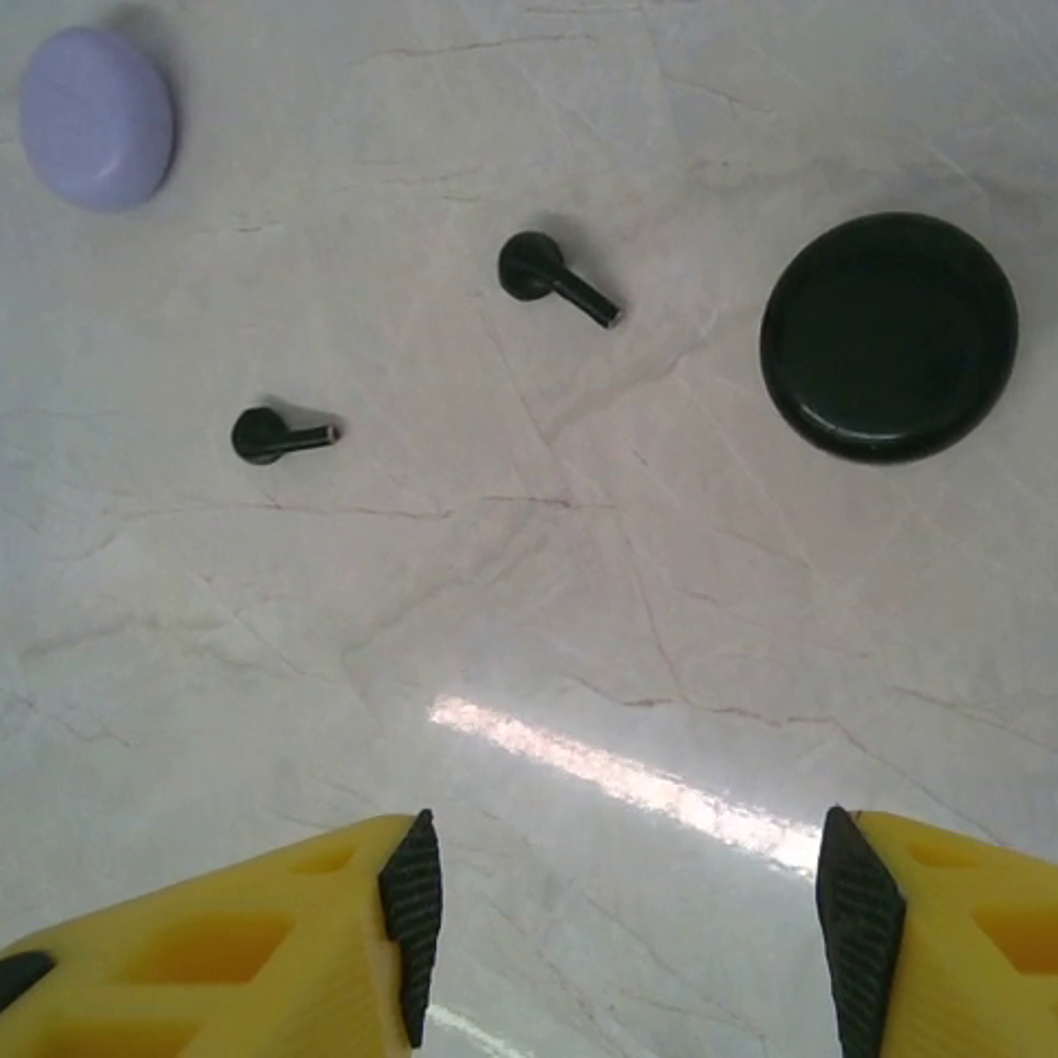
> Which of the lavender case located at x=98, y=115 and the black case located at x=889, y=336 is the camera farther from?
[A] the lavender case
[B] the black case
A
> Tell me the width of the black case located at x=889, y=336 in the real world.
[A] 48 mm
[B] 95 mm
A
